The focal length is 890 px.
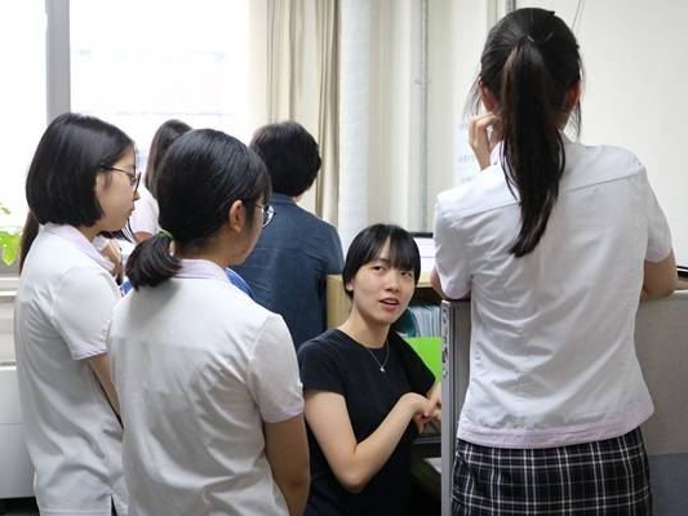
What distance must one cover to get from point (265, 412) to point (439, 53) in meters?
2.91

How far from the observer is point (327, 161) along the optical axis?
405 cm

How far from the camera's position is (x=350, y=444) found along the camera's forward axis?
1.72 m

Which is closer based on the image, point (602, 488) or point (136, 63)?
point (602, 488)

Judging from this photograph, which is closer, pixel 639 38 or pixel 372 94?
pixel 639 38

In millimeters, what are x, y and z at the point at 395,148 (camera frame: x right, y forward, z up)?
(237, 4113, 502)

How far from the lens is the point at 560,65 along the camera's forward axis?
1.33 m

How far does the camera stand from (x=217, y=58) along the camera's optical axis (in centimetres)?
408

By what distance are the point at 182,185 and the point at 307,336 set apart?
130 cm

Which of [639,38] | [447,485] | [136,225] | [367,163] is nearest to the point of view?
[447,485]

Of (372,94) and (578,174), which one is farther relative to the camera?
(372,94)

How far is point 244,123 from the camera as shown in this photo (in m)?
4.01

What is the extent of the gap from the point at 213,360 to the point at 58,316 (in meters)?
0.55

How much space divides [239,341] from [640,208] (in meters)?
0.62

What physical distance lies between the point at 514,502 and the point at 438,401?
0.51m

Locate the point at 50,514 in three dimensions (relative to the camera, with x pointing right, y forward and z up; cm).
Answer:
(-56, 171, -49)

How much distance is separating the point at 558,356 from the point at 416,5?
2.89 m

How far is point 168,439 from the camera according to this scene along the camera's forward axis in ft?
4.29

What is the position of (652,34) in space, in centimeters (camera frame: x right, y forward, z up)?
(83, 242, 60)

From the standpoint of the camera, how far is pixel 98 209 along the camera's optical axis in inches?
70.6

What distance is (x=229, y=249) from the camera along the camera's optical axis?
1367mm

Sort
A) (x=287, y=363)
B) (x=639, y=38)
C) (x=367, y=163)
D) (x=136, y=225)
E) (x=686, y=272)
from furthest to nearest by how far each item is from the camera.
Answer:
(x=367, y=163)
(x=136, y=225)
(x=639, y=38)
(x=686, y=272)
(x=287, y=363)

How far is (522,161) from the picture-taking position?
1302 millimetres
